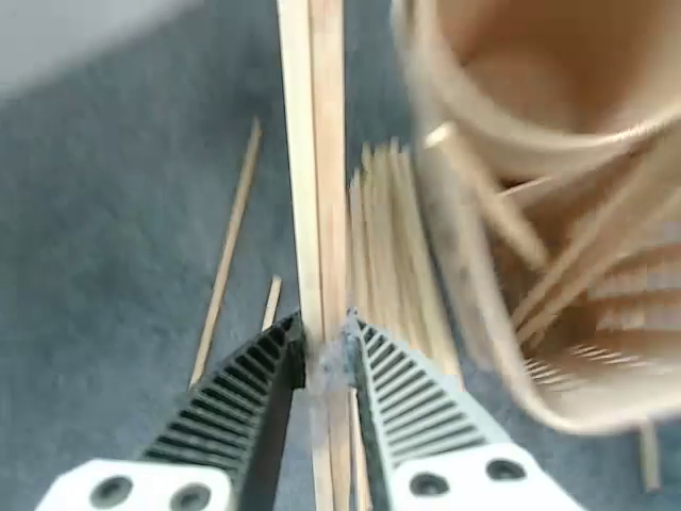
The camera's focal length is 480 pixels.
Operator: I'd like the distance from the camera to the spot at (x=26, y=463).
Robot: approx. 0.322 m
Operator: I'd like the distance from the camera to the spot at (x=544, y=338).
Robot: approx. 0.254 m
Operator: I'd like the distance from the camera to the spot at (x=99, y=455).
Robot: approx. 0.313 m
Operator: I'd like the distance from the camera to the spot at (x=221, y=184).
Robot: approx. 0.317 m
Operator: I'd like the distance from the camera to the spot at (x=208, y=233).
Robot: approx. 0.316 m
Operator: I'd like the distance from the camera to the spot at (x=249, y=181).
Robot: approx. 0.314 m
